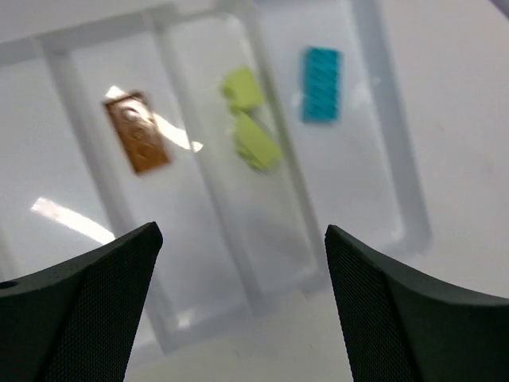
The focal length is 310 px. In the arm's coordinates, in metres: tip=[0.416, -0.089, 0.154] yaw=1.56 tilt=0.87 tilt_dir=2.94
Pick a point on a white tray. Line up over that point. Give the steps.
White tray: at (239, 227)
Where the gripper would land: (214, 207)
Error right in the image ~ 0.024 m
Error up in the image ~ -0.019 m
Image right, in the arm's axes = (cos(yaw), sin(yaw)) = (cos(1.56), sin(1.56)) = (0.011, 1.000)
Image up, in the arm's axes = (-sin(yaw), cos(yaw)) = (-1.000, 0.011)
Move = error right * image right + error up * image up = 0.024 * (0.011, 1.000) + (-0.019) * (-1.000, 0.011) = (0.019, 0.024) m
New position = tip + move = (0.416, -0.089) + (0.019, 0.024) = (0.435, -0.065) m
Length of the move = sqrt(0.019**2 + 0.024**2) = 0.031 m
Lined up before moving (within 0.02 m)? 0.031 >= 0.02, so no
